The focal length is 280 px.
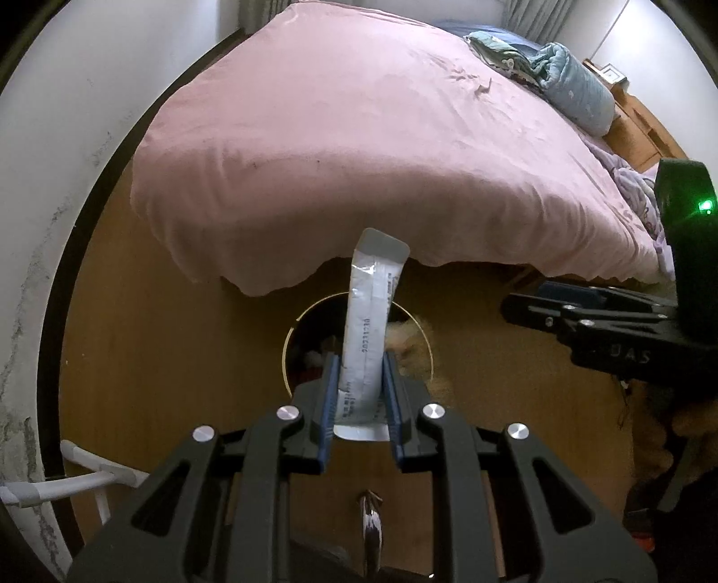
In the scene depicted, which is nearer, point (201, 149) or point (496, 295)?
point (201, 149)

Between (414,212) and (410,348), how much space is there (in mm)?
234

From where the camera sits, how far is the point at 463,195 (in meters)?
0.375

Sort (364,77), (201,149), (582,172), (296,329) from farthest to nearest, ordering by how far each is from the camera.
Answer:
(582,172), (364,77), (296,329), (201,149)

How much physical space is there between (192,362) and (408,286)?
0.608 meters

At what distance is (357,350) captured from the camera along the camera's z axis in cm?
12.4

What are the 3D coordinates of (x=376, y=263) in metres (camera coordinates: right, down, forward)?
(0.008, -0.016, 0.142)

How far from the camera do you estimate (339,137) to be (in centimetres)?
35.5

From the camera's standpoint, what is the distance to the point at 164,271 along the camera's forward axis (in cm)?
62.2

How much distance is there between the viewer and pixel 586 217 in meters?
0.479

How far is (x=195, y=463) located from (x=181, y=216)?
374 mm

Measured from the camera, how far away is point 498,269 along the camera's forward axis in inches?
34.67

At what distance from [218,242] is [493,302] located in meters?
0.798

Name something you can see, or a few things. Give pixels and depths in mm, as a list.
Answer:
- white packet [369, 323]: 129 mm
- bin [290, 354]: 419 mm

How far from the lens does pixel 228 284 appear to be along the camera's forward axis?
65.8 centimetres

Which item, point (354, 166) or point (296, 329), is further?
point (296, 329)

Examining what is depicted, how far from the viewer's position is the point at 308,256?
0.419 metres

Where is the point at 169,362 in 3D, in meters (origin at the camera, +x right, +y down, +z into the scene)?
(-0.467, 0.167, 0.540)
